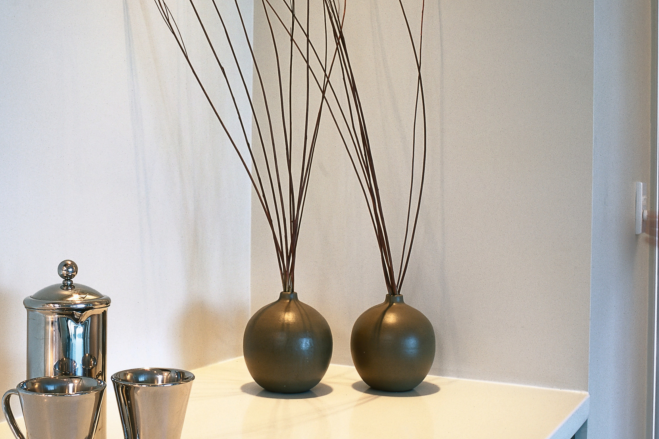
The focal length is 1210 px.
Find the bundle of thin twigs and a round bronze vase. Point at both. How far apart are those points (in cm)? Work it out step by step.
Bundle of thin twigs: at (230, 27), depth: about 180.8 cm
Round bronze vase: at (287, 345), depth: about 155.4 cm
Offset in the image plane: about 45.2 cm
Depth offset = 180.8 - 155.4 = 25.4 cm
Straight-line distance = sqrt(offset in the image plane^2 + depth offset^2) = sqrt(45.2^2 + 25.4^2) = 51.8 cm
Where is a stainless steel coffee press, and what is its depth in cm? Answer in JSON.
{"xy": [70, 340], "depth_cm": 123.0}
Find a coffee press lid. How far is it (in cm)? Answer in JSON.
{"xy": [67, 293], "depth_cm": 123.6}
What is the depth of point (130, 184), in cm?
158.0
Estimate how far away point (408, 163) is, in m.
1.74
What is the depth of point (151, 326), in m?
1.62
